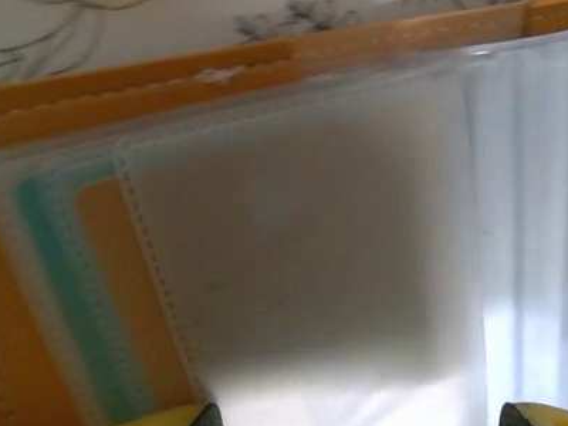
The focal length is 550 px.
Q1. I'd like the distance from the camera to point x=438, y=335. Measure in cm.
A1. 10.5

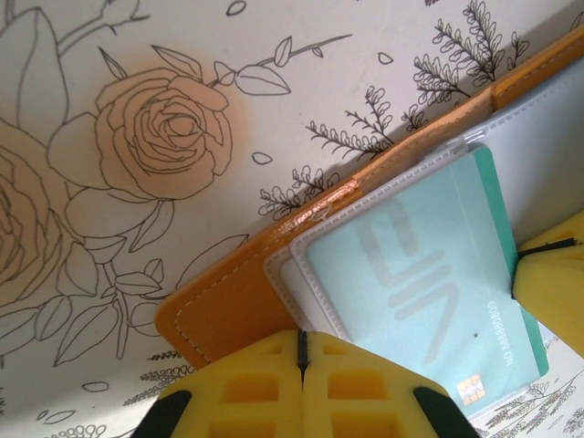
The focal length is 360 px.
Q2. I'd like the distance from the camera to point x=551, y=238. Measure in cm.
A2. 10.4

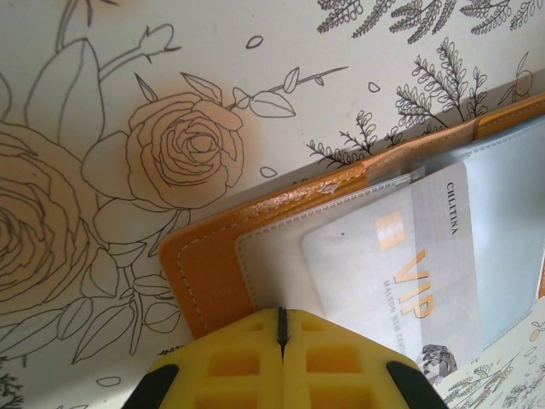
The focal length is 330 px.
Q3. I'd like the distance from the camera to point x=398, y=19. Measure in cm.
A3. 8.7

